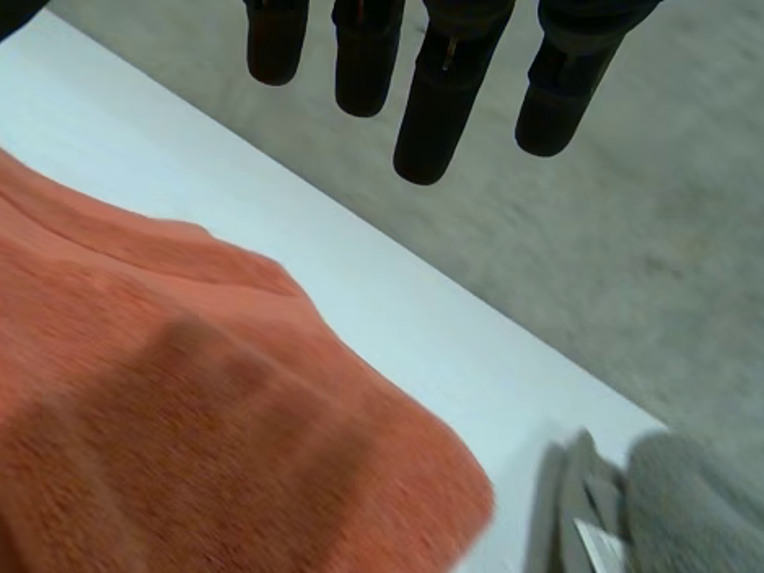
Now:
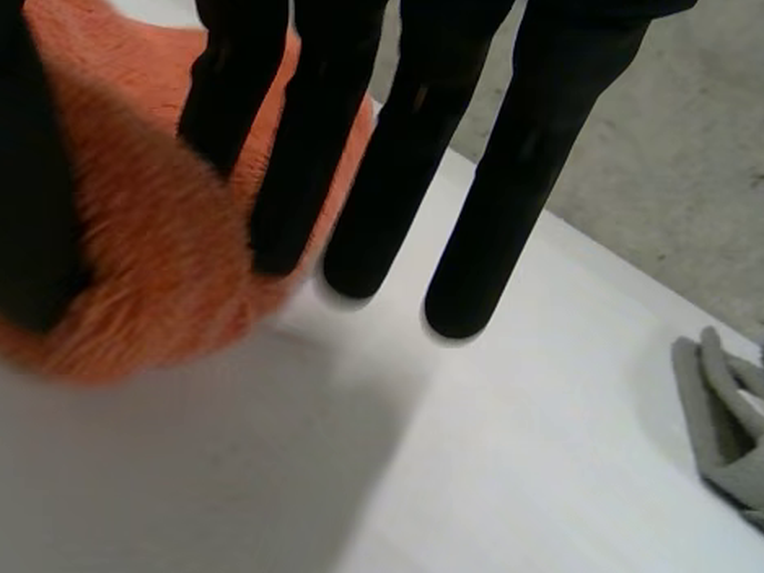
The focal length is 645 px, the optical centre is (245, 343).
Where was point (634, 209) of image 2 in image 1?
[542, 288]
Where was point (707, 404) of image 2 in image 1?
[549, 533]
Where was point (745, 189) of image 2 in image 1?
[641, 274]
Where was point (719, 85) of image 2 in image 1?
[613, 178]
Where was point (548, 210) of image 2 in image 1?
[463, 287]
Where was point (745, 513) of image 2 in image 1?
out of view
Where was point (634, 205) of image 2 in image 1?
[542, 285]
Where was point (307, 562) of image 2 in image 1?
out of view
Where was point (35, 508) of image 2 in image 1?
out of view
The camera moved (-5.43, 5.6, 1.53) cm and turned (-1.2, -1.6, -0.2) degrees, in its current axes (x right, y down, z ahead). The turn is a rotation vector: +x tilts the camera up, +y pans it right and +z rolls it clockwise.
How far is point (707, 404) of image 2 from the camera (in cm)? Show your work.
Same point in image 1: (549, 533)
Lens distortion: small
Corrected for the turn = (549, 533) rotated by (1.2, 1.6, 0.2) degrees = (569, 522)
Shift in x = 569 - 707 = -138 px
Pixels from centre = 569 - 245 = 324 px
Depth = (focal length * move right - pixels from centre * move ahead) / shift = (645 * (-5.43) - 324 * 1.53) / (-138) = (-3502.35 - 495.72) / (-138) = -3998.07 / (-138) = 29.0 cm
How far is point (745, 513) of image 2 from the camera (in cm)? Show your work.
Same point in image 1: out of view, so can't triangulate
Estimated depth: about 22.1 cm
